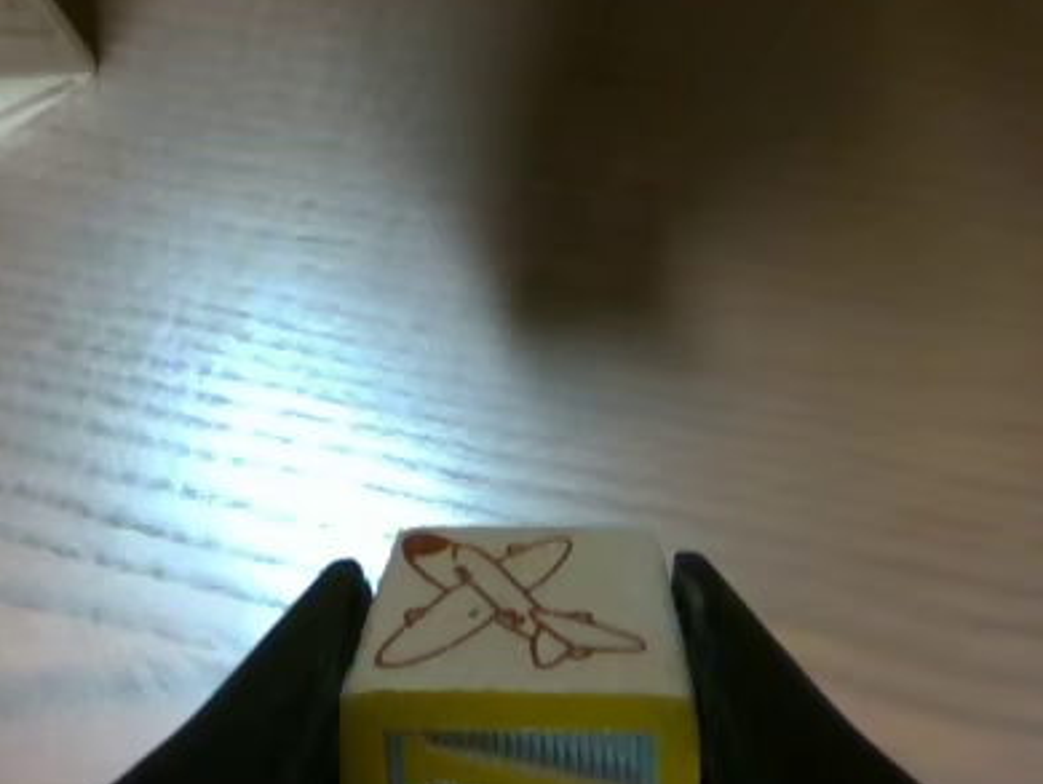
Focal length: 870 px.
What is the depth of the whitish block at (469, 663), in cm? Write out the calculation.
Actual span: about 2.9 cm
Edge pixels: (354, 663), (683, 663)
Span in the image = 683 - 354 = 329 px
Distance from the camera = focal length * actual span / span in the image = 870 * 2.9 / 329 = 7.7 cm
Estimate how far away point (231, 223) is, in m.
0.135
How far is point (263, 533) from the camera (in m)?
0.150
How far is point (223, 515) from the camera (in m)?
0.149
